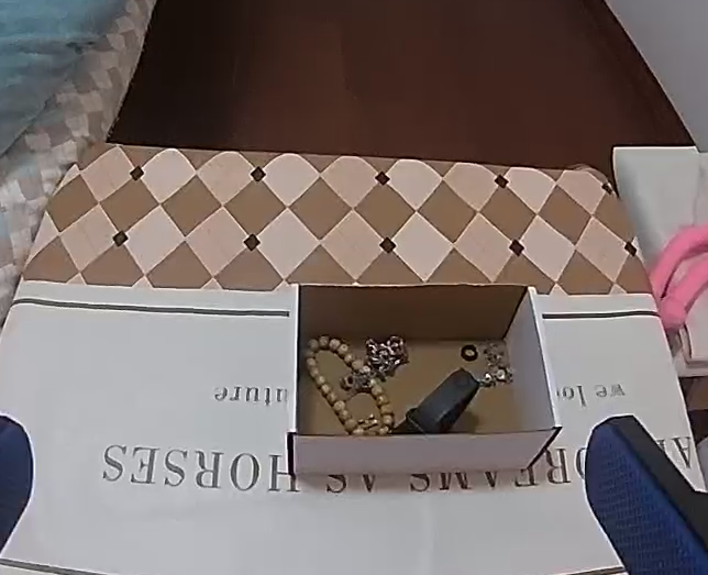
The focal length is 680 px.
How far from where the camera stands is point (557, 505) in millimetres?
461

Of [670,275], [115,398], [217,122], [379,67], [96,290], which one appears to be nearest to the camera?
[115,398]

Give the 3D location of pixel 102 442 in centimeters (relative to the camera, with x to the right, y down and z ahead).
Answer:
(-18.2, 11.7, 46.4)

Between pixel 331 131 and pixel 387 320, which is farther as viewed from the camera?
pixel 331 131

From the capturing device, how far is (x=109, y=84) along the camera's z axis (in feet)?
2.44

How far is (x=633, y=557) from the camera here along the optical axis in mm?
96

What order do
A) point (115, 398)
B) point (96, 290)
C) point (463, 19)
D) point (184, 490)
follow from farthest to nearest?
point (463, 19)
point (96, 290)
point (115, 398)
point (184, 490)

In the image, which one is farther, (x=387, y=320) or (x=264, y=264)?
(x=264, y=264)

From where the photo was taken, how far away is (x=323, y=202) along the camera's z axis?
0.62m

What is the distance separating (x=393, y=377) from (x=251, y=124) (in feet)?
3.14

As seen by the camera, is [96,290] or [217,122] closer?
[96,290]

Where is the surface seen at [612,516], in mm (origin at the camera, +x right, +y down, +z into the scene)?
(44, 40, 105)

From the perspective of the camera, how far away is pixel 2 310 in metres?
0.53

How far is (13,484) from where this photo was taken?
0.10 meters

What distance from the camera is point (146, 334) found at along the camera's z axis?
0.52 m

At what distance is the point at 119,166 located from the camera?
632 millimetres

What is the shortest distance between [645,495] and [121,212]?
0.57 m

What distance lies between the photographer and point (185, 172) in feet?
2.08

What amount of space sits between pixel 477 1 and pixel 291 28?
547mm

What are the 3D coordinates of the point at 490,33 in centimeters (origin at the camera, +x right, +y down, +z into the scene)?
(36.2, -64.6, 163.1)

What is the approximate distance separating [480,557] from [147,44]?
1.44 metres

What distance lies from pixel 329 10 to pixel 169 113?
1.826 ft

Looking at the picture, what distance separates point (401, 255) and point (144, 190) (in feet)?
0.82
